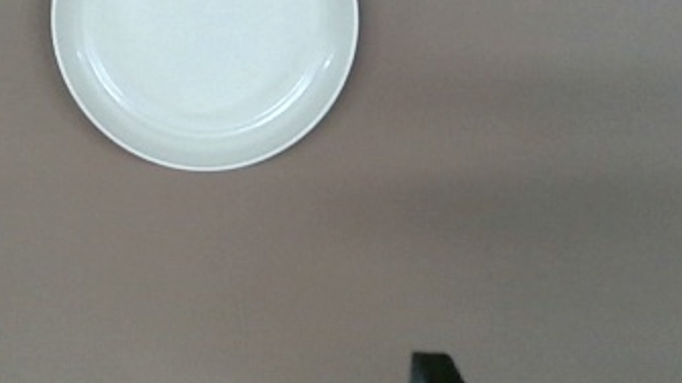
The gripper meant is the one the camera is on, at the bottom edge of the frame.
Still short of the beige plate seen at (202,19) after the jaws advance 12 inches straight ahead? Return a boolean.
True

In the gripper's own frame, where vertically is the beige plate seen at (202,19) compared with the gripper's line of pointing? Tell me briefly.
Move 2.3 inches up.

